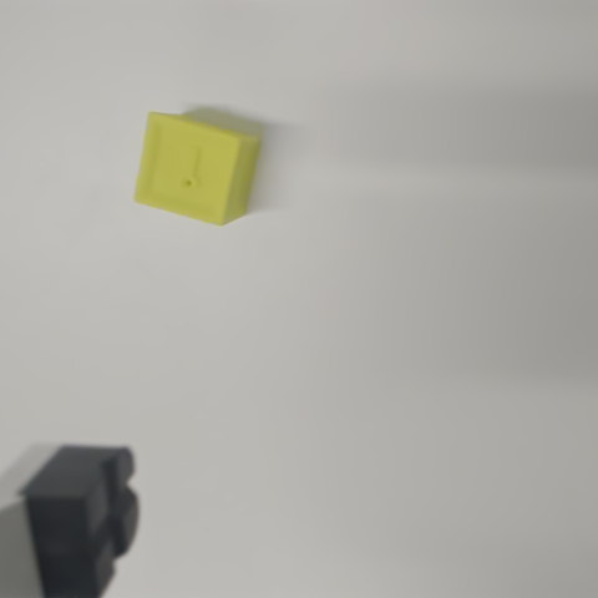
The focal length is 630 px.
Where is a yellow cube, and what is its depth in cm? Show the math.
Position in the image: (193, 168)
Opposite edges: (142, 157), (251, 181)
Apparent span = √((251 - 142)² + (181 - 157)²) = 112 px
Actual span ≈ 6.8 cm
Distance = focal length × actual span / apparent span = 630 × 6.8 / 112 = 38.2 cm
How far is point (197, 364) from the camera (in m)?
0.459
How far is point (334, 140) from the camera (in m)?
0.422
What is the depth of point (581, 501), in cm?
48.1
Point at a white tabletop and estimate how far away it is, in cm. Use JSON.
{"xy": [479, 312], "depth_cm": 44.9}
